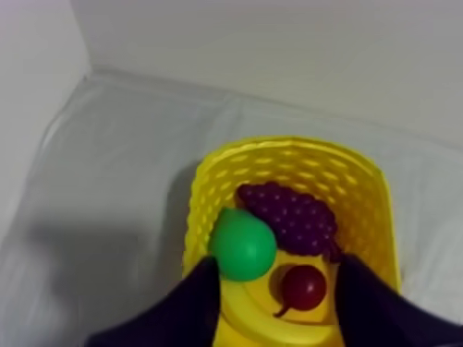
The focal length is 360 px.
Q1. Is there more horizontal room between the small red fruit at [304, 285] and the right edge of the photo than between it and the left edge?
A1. no

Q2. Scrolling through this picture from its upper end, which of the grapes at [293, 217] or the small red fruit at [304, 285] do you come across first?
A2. the grapes

